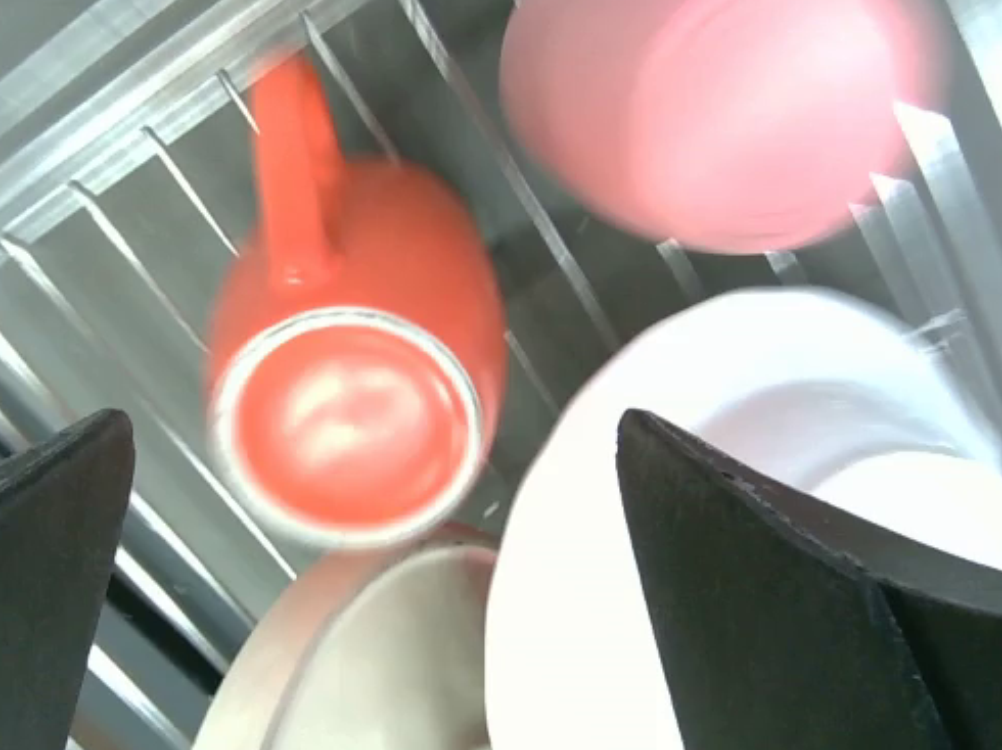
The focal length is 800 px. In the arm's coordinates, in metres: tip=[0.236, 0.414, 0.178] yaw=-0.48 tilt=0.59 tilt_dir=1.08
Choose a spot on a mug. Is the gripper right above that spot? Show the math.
Mug: at (356, 352)
Spot straight below the gripper: (375, 378)
Offset right in the picture ≈ -0.004 m
Offset up in the picture ≈ 0.006 m
Picture right, in the arm's axes = (cos(yaw), sin(yaw)) = (cos(-0.48), sin(-0.48)) = (0.887, -0.462)
Picture up, in the arm's axes = (-sin(yaw), cos(yaw)) = (0.462, 0.887)
Move = offset right × picture right + offset up × picture up = -0.004 × (0.887, -0.462) + 0.006 × (0.462, 0.887) = (-0.001, 0.007) m
Target = tip + move = (0.236, 0.414) + (-0.001, 0.007) = (0.235, 0.421) m
Length of the move = √((-0.001)² + 0.007²) = 0.007 m
Lined up (within 0.02 m)? 0.007 < 0.02, so yes
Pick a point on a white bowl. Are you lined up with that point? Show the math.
White bowl: at (579, 587)
Spot straight below the gripper: (375, 378)
Offset right in the picture ≈ 0.056 m
Offset up in the picture ≈ -0.068 m
Picture right, in the arm's axes = (cos(yaw), sin(yaw)) = (cos(-0.48), sin(-0.48)) = (0.887, -0.462)
Picture up, in the arm's axes = (-sin(yaw), cos(yaw)) = (0.462, 0.887)
Move = offset right × picture right + offset up × picture up = 0.056 × (0.887, -0.462) + (-0.068) × (0.462, 0.887) = (0.018, -0.086) m
Target = tip + move = (0.236, 0.414) + (0.018, -0.086) = (0.254, 0.328) m
Length of the move = √(0.018² + (-0.086)²) = 0.088 m
Lined up (within 0.02 m)? 0.088 ≥ 0.02, so no
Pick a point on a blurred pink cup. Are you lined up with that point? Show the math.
Blurred pink cup: at (712, 88)
Spot straight below the gripper: (375, 378)
Offset right in the picture ≈ 0.061 m
Offset up in the picture ≈ 0.061 m
Picture right, in the arm's axes = (cos(yaw), sin(yaw)) = (cos(-0.48), sin(-0.48)) = (0.887, -0.462)
Picture up, in the arm's axes = (-sin(yaw), cos(yaw)) = (0.462, 0.887)
Move = offset right × picture right + offset up × picture up = 0.061 × (0.887, -0.462) + 0.061 × (0.462, 0.887) = (0.082, 0.026) m
Target = tip + move = (0.236, 0.414) + (0.082, 0.026) = (0.318, 0.440) m
Length of the move = √(0.082² + 0.026²) = 0.086 m
Lined up (within 0.02 m)? 0.086 ≥ 0.02, so no
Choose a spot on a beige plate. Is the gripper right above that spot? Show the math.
Beige plate: at (356, 689)
Spot straight below the gripper: (375, 378)
Offset right in the picture ≈ -0.004 m
Offset up in the picture ≈ -0.096 m
Picture right, in the arm's axes = (cos(yaw), sin(yaw)) = (cos(-0.48), sin(-0.48)) = (0.887, -0.462)
Picture up, in the arm's axes = (-sin(yaw), cos(yaw)) = (0.462, 0.887)
Move = offset right × picture right + offset up × picture up = -0.004 × (0.887, -0.462) + (-0.096) × (0.462, 0.887) = (-0.048, -0.083) m
Target = tip + move = (0.236, 0.414) + (-0.048, -0.083) = (0.188, 0.331) m
Length of the move = √((-0.048)² + (-0.083)²) = 0.096 m
Lined up (within 0.02 m)? 0.096 ≥ 0.02, so no
